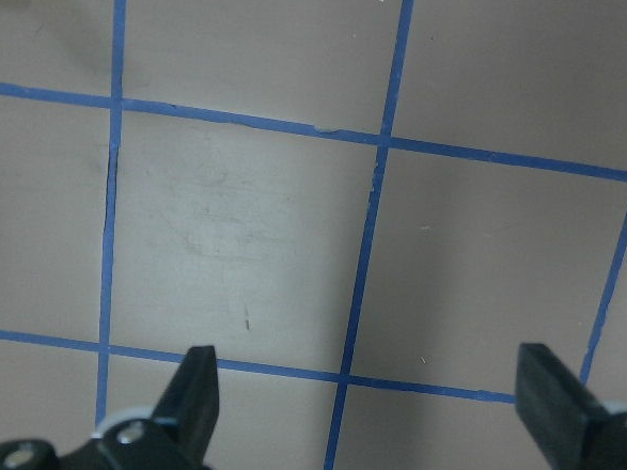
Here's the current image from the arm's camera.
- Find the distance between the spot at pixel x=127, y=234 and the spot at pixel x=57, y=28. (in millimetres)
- 185 millimetres
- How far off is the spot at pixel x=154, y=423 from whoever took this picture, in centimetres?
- 10.6 centimetres
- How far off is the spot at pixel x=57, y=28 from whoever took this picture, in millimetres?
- 430 millimetres
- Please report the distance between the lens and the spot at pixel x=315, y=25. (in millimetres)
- 424 millimetres
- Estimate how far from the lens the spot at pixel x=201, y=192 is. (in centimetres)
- 45.9 centimetres
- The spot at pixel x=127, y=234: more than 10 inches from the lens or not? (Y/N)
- Y
